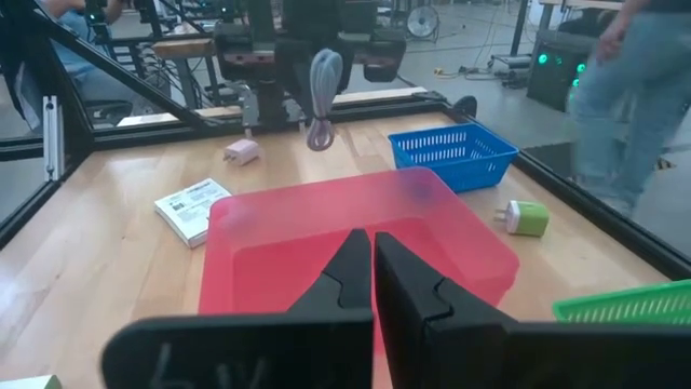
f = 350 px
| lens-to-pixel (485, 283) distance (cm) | 28 |
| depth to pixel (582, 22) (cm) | 311 |
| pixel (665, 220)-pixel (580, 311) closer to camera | pixel (580, 311) |
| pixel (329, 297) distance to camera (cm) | 6 |
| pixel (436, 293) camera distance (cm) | 7 |
